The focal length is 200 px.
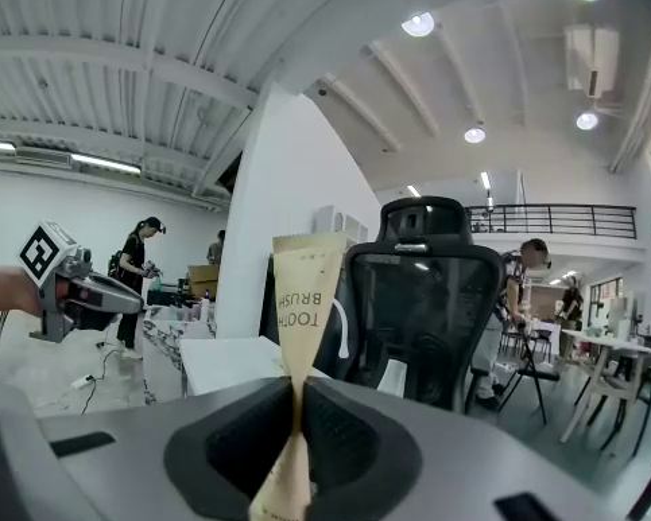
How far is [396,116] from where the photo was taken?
493.2 centimetres

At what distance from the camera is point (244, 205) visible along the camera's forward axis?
3.840 feet

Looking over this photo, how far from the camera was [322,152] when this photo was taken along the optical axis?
109.35 inches

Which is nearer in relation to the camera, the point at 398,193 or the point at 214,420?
the point at 214,420

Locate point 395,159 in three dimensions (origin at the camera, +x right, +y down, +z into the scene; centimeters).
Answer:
(219.1, -310.1, 592.6)

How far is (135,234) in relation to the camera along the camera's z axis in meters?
1.47

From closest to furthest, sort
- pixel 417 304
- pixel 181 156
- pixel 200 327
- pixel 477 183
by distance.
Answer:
pixel 417 304
pixel 200 327
pixel 181 156
pixel 477 183

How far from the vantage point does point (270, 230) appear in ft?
4.32

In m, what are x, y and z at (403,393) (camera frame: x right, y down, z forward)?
(0.258, 0.413, 0.555)

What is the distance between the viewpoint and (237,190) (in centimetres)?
127.8

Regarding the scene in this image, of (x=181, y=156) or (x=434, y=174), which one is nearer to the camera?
(x=181, y=156)

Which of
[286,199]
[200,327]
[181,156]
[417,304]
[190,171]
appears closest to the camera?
[417,304]

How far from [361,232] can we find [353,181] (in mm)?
909

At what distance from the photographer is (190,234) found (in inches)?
147.50

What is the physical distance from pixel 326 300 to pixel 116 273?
2.31m

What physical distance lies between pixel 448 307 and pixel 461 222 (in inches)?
10.28

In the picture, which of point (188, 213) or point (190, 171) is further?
point (188, 213)

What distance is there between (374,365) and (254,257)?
0.93 meters

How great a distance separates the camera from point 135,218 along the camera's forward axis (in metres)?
3.04

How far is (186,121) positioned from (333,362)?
307.7 cm

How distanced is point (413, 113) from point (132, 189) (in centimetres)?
687.3

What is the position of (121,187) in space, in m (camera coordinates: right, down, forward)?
(-3.980, -1.579, 2.790)

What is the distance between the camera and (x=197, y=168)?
2805 millimetres
